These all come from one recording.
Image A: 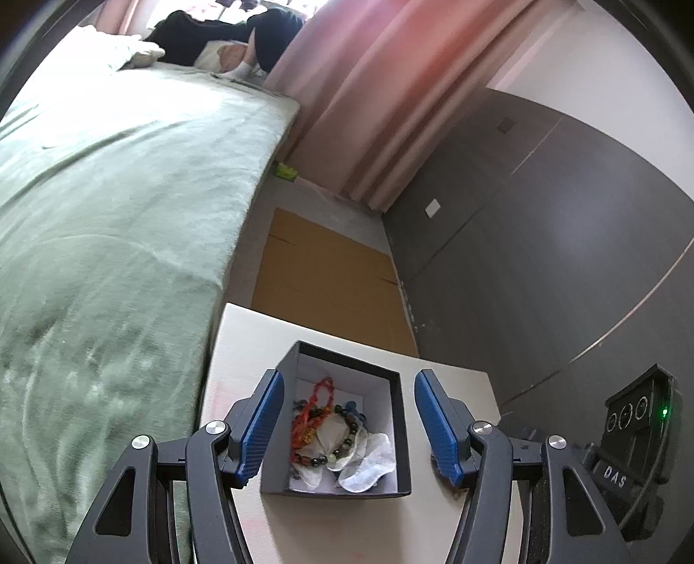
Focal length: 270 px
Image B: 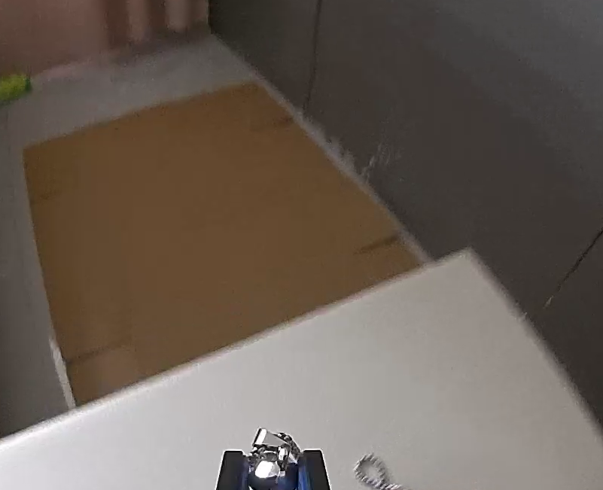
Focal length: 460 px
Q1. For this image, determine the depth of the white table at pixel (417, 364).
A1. The white table at pixel (417, 364) has a depth from the camera of 9.6 inches.

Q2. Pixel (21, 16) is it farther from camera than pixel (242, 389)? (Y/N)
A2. Y

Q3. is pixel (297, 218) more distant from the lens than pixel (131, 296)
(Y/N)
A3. Y

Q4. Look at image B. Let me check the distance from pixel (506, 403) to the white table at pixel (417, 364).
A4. Between pixel (506, 403) and the white table at pixel (417, 364), the distance is 2.3 inches.

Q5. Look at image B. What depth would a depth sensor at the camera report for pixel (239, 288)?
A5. Pixel (239, 288) lies at roughly 31.5 inches from the camera.

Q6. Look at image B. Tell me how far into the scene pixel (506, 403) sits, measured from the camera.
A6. Looking through the camera, pixel (506, 403) is about 9.2 inches away.

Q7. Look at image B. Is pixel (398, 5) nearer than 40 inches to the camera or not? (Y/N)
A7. Y

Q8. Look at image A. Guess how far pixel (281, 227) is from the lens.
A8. Pixel (281, 227) sits 45.4 inches from the camera.

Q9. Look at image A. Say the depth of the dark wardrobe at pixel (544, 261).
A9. The distance from the camera to the dark wardrobe at pixel (544, 261) comes out to 27.7 inches.

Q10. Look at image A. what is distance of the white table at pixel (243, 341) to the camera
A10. Measured from the camera, the white table at pixel (243, 341) is 9.4 inches away.

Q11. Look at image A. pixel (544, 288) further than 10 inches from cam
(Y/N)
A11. Y

